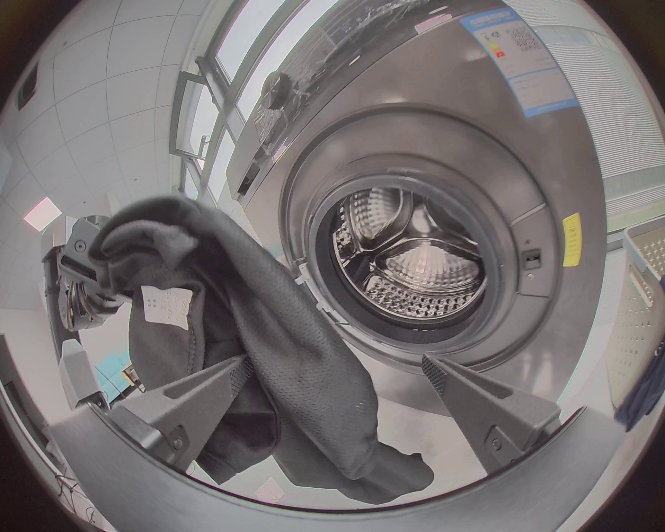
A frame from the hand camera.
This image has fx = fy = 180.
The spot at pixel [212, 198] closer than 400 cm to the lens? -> yes
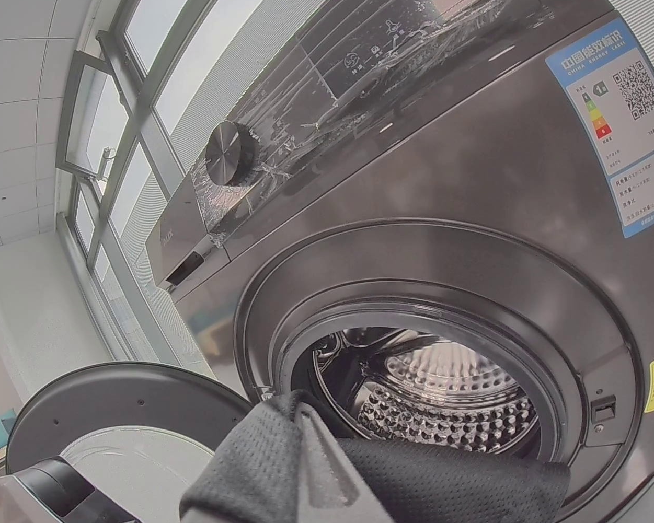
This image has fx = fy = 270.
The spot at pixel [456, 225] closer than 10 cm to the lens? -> no
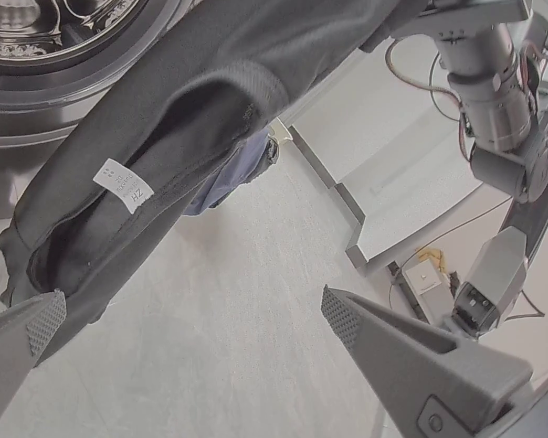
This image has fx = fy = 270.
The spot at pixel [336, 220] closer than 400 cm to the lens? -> yes
